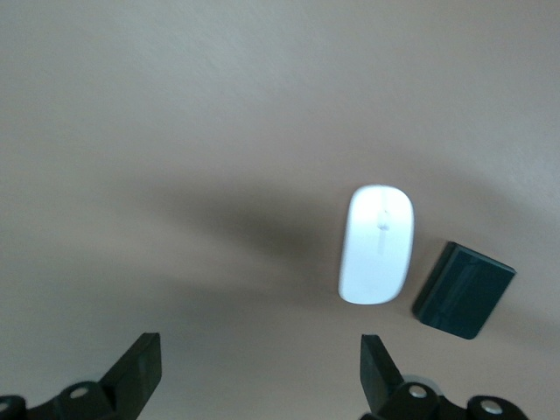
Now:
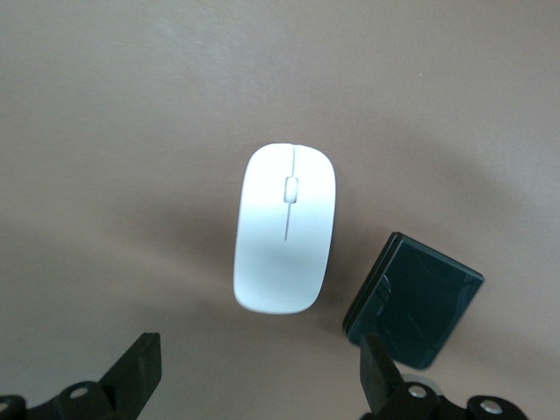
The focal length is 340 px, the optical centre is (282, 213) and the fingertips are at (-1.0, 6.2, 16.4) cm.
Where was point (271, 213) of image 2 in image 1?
[368, 236]
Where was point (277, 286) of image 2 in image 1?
[371, 286]
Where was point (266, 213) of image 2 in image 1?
[364, 236]
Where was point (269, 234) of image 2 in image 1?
[366, 251]
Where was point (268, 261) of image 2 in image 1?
[365, 270]
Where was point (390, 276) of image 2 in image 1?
[449, 273]
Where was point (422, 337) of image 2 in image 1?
[470, 316]
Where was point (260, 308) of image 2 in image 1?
[358, 301]
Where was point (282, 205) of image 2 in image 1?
[376, 230]
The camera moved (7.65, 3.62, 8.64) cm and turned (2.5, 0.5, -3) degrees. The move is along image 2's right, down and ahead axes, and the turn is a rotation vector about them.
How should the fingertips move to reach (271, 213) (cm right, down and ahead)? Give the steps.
Same point in image 1: (368, 236)
Lens distortion: small
With the camera's turn undone = (368, 236) rotated by (-2.5, -0.5, 3) degrees = (363, 255)
Disparity in x = 363 - 271 = 92 px
Pixels from centre = 363 - 282 = 81 px
Depth = (focal length · move right - pixels from centre · move ahead) / disparity = (340 · 7.65 - 81 · 8.64) / 92 = (2601 - 699.84) / 92 = 1901.16 / 92 = 20.7 cm
Right of the camera = (x - centre x) · depth / focal length = (271 - 282) · 20.7 / 340 = -0.7 cm
Down from the camera = (y - centre y) · depth / focal length = (213 - 213) · 20.7 / 340 = 0.0 cm
From the fingertips = (right, down, depth) - fingertips = (-0.7, 0.0, 20.7) - (-1.0, 6.2, 16.4) = (0.3, -6.2, 4.3) cm
Between the fingers? no
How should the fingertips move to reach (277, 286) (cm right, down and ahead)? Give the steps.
Same point in image 1: (371, 286)
Lens distortion: small
With the camera's turn undone = (371, 286) rotated by (-2.5, -0.5, 3) degrees = (364, 306)
Disparity in x = 364 - 277 = 87 px
Pixels from centre = 364 - 282 = 82 px
Depth = (focal length · move right - pixels from centre · move ahead) / disparity = (340 · 7.65 - 82 · 8.64) / 87 = (2601 - 708.48) / 87 = 1892.52 / 87 = 21.8 cm
Right of the camera = (x - centre x) · depth / focal length = (277 - 282) · 21.8 / 340 = -0.3 cm
Down from the camera = (y - centre y) · depth / focal length = (286 - 213) · 21.8 / 340 = 4.7 cm
From the fingertips = (right, down, depth) - fingertips = (-0.3, 4.7, 21.8) - (-1.0, 6.2, 16.4) = (0.7, -1.5, 5.4) cm
Between the fingers? no
